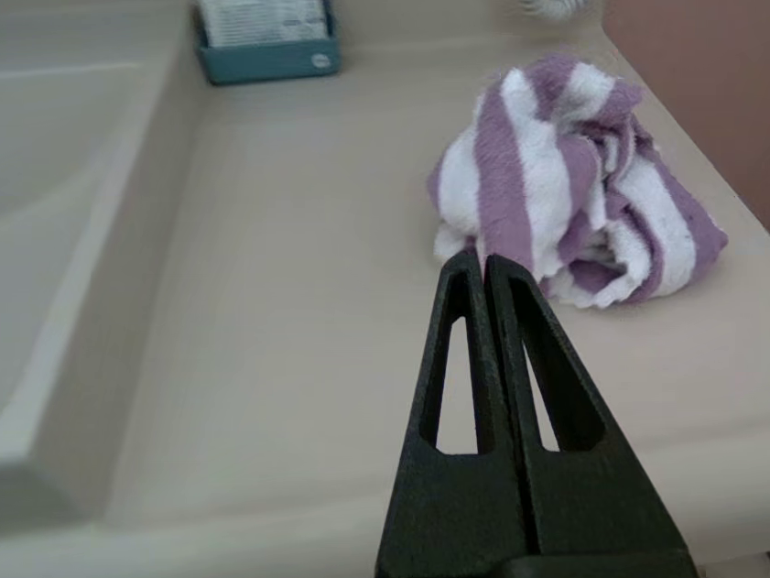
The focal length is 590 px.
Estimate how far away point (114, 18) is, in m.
0.441
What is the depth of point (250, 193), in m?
0.379
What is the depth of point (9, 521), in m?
0.223
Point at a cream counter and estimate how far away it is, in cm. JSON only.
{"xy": [314, 265], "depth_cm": 33.4}
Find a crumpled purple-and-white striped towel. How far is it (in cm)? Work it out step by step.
Location: (571, 182)
Edge pixels: (453, 140), (726, 234)
Apparent size = √((726 - 453)² + (234 - 140)²) = 289 px
Real size ≈ 14.9 cm
Depth = focal length × real size / apparent size = 590 × 14.9 / 289 = 30.4 cm
